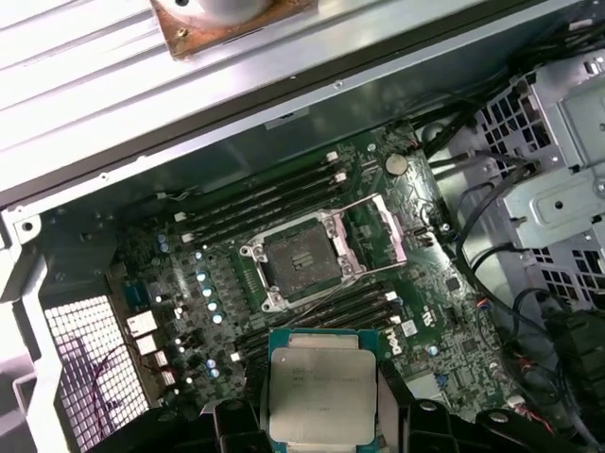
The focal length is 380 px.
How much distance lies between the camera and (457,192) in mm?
363

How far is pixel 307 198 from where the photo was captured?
1.147ft

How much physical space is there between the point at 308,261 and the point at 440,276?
12.3cm

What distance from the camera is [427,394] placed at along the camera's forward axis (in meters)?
0.337

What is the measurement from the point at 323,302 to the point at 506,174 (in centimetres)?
20.8

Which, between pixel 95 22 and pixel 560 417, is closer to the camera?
pixel 560 417

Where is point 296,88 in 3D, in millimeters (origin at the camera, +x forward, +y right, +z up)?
(202, -2, 77)

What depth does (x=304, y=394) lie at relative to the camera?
0.151 m

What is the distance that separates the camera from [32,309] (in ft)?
0.713

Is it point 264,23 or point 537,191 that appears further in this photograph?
point 264,23

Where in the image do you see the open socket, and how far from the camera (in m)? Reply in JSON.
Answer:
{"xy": [302, 258], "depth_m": 0.347}

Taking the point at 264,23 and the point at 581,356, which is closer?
the point at 581,356

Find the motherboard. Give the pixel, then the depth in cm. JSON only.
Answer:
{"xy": [445, 293], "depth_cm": 34.7}

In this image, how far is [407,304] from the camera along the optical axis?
1.140ft

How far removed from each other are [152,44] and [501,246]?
0.400 meters

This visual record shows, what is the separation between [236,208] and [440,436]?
28.3 centimetres

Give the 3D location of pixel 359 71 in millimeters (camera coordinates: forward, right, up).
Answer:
(203, 32, 86)

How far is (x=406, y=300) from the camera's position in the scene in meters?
0.348

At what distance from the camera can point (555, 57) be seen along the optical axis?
0.273 m
